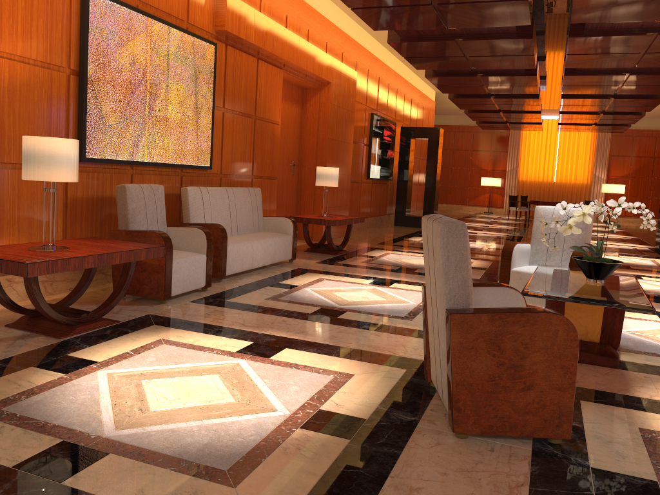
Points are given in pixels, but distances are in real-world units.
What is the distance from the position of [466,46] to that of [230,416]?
25.4ft

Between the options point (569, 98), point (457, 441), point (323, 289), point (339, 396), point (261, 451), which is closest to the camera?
point (261, 451)

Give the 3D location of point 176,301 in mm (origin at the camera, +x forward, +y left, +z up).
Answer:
(4842, 1298, -650)

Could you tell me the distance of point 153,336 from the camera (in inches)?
149

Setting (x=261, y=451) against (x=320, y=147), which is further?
(x=320, y=147)

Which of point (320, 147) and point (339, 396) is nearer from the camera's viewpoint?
point (339, 396)

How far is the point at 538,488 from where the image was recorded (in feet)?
7.05

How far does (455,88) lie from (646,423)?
10.9m

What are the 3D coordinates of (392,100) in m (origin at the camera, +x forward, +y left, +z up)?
(13.95, -1.52, 3.04)

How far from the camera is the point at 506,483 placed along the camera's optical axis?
2173 millimetres

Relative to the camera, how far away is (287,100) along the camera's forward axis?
9379mm

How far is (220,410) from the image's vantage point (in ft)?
8.81

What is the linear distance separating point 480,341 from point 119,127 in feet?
13.2

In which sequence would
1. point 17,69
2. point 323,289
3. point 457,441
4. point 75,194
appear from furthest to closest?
point 323,289 > point 75,194 > point 17,69 > point 457,441

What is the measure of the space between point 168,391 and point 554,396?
183 cm

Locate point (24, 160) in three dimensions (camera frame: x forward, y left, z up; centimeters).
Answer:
(363, 194, 41)

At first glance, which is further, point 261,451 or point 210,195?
point 210,195

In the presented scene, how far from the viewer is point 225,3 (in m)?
6.54

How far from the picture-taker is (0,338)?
3575 mm

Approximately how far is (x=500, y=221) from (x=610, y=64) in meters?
9.91

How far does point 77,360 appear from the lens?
325 centimetres

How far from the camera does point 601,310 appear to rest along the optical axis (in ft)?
12.1

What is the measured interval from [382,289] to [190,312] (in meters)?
2.16
